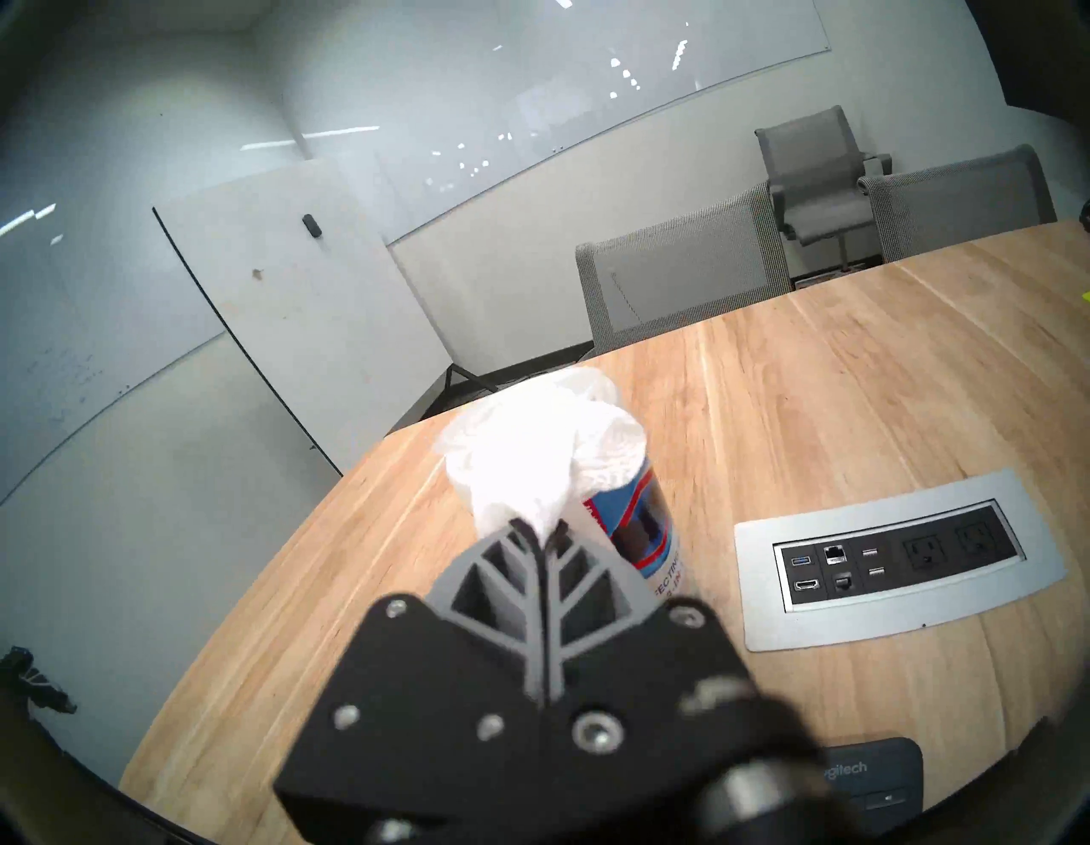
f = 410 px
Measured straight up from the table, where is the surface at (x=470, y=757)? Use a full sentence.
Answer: Relative to the table, the height of the surface at (x=470, y=757) is 260 millimeters.
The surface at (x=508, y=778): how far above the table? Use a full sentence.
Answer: Relative to the table, the height of the surface at (x=508, y=778) is 259 millimeters.
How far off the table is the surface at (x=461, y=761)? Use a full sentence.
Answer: The surface at (x=461, y=761) is 260 millimeters above the table.
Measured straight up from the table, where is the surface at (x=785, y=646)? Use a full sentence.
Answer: Measured up from the table, the surface at (x=785, y=646) is at 0 millimeters.
